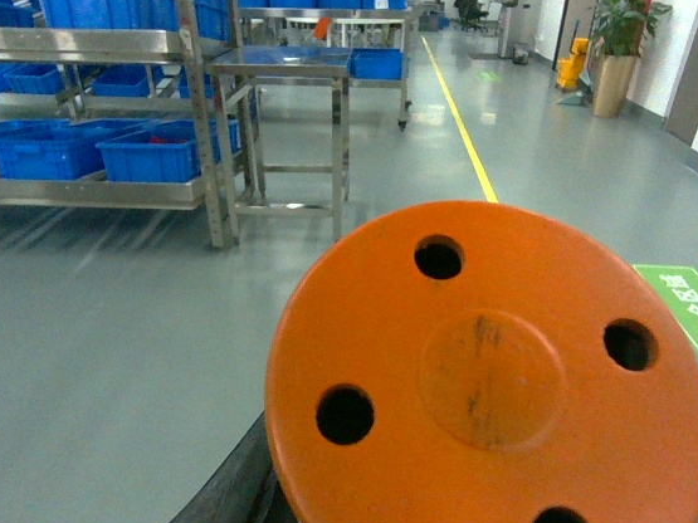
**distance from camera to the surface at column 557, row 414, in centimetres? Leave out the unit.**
8

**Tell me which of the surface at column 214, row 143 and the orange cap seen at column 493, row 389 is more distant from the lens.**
surface at column 214, row 143

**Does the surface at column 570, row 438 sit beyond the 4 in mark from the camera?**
no

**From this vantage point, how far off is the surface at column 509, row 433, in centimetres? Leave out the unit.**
7

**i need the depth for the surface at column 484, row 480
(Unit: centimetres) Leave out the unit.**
7

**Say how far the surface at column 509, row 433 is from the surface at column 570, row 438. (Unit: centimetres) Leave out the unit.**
1

